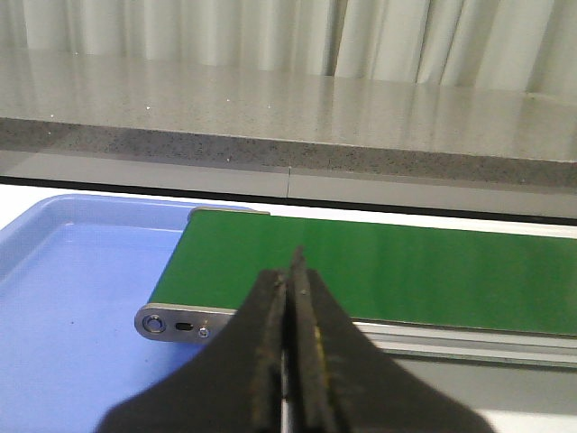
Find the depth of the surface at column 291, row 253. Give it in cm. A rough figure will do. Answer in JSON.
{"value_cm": 38}
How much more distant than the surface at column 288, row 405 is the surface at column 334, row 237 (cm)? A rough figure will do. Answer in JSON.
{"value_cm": 31}
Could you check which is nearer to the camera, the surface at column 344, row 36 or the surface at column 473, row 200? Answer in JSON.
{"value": "surface at column 473, row 200"}
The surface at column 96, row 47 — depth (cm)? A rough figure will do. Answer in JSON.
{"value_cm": 113}
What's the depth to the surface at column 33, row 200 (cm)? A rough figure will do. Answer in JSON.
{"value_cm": 57}
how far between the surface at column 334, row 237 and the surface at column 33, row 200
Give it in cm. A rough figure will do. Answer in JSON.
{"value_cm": 41}
